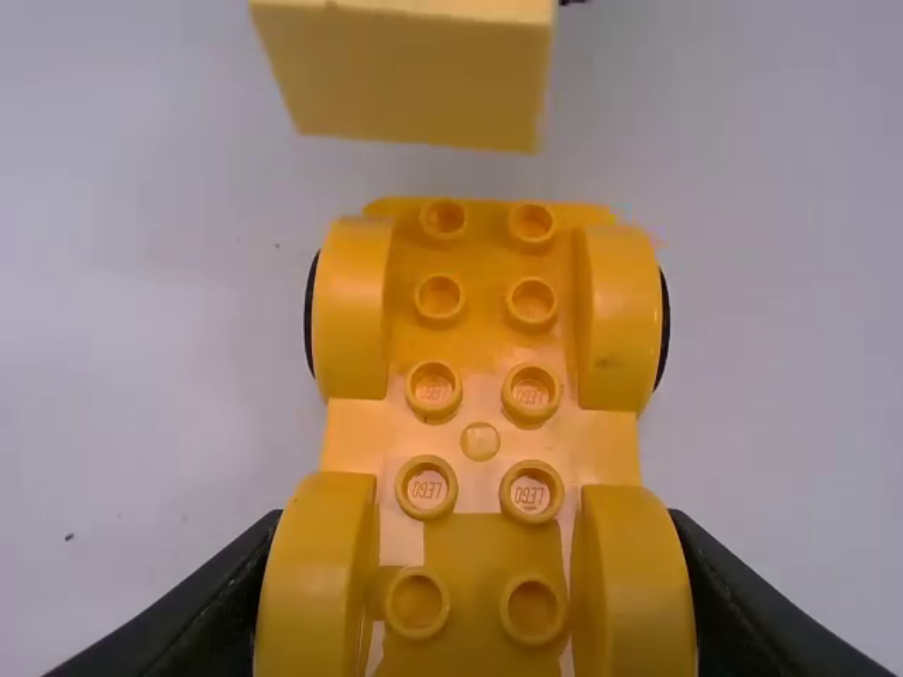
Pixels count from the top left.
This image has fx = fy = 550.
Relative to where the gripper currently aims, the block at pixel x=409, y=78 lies 7 mm left and 72 mm up.
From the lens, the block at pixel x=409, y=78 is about 65 mm away.
